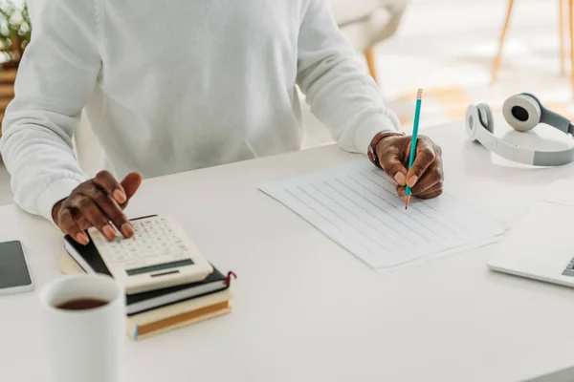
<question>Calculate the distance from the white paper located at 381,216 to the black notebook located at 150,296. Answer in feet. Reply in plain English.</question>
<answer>I get 1.2 ft.</answer>
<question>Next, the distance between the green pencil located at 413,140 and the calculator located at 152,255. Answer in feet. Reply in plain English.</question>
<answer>My estimate is 1.3 ft.</answer>
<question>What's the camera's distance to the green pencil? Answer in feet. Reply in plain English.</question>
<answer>5.1 ft.</answer>
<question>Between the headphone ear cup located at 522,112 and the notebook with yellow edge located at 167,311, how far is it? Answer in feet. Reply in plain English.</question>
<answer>Close to 2.5 ft.</answer>
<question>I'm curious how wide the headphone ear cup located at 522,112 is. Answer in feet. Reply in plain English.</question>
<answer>I'd estimate 0.2 ft.</answer>
